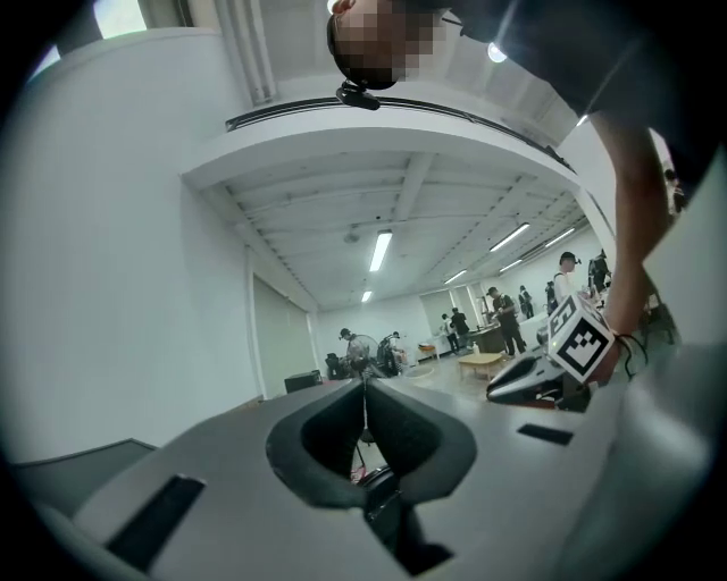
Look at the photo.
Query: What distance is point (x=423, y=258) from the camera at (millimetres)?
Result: 3800 mm.
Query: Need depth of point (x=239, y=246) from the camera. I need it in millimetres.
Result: 1790 mm.
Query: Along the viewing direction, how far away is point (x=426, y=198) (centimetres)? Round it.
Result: 223 cm.
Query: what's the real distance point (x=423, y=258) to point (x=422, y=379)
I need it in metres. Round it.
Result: 2.64 m.
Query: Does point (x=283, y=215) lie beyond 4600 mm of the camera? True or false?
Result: False.
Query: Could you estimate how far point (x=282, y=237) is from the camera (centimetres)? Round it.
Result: 245 cm.
